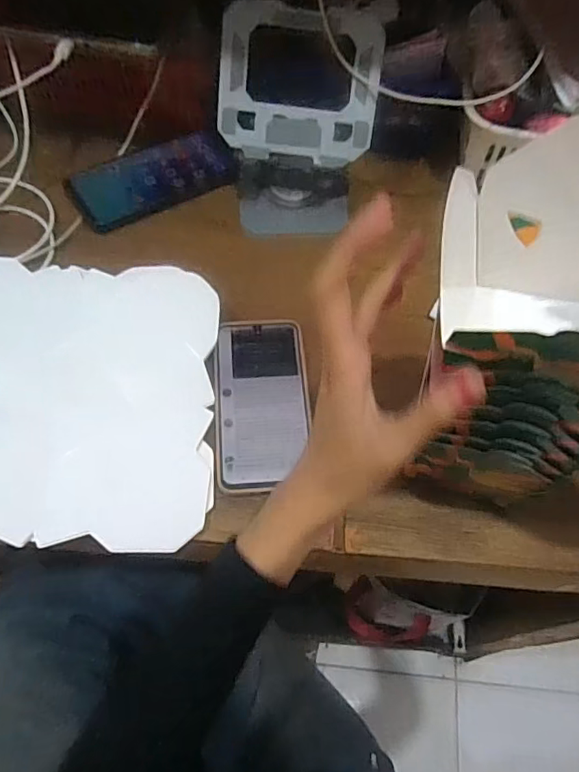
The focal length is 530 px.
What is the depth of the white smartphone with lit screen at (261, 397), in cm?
46.3
